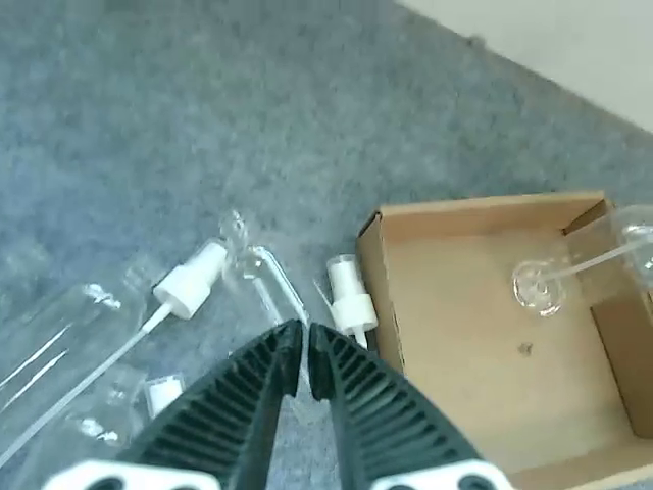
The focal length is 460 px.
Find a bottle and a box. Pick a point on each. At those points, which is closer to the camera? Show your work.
Bottle: pixel (71, 332), depth ≈ 22.9 cm
Box: pixel (549, 395), depth ≈ 27.2 cm
Depths: 22.9 < 27.2
Closer to the camera: bottle
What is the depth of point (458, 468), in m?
0.07
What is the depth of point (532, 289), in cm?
29.4
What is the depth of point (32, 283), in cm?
23.3
